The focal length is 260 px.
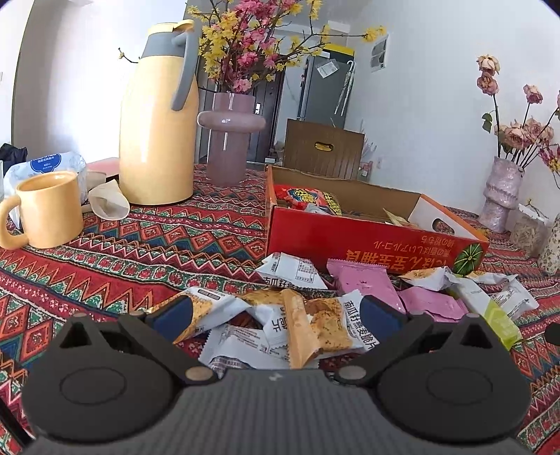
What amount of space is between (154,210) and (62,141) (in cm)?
325.4

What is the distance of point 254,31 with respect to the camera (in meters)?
0.349

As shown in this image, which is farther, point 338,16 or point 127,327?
point 338,16

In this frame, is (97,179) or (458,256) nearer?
(458,256)

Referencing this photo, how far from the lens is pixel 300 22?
3177 millimetres

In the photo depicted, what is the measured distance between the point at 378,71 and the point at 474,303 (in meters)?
2.433

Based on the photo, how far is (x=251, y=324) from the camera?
20.1cm

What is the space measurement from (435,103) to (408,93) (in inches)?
14.84

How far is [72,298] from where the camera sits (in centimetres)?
17.8

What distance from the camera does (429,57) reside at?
1.153m

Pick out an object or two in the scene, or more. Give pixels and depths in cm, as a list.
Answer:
- patterned desk (140, 252): 26.7 cm
- red cardboard box (350, 242): 27.3 cm

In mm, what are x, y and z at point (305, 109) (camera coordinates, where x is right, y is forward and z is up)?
(338, 2873, 1477)

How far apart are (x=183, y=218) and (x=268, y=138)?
421.7cm

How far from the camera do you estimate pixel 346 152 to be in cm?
122.8

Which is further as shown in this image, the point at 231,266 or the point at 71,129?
the point at 71,129

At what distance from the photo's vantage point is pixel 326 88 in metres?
2.734

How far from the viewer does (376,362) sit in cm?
6.3

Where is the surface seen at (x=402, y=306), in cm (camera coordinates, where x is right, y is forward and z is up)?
(11.8, 21.9, -6.9)
